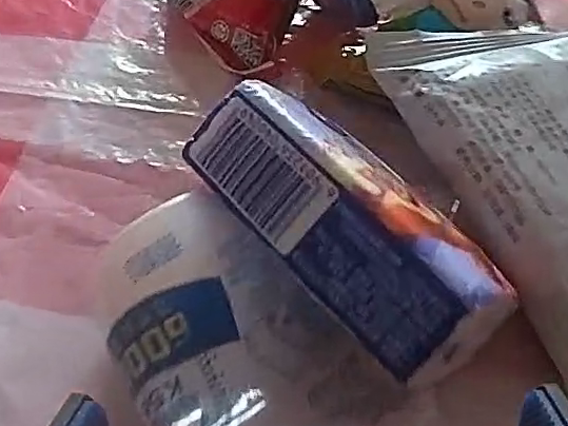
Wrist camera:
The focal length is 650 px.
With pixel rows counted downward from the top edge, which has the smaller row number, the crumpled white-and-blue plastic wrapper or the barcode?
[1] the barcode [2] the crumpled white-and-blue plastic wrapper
1
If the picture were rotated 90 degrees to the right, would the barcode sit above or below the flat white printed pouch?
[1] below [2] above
2
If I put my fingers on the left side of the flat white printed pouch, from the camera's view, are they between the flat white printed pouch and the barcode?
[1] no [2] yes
2
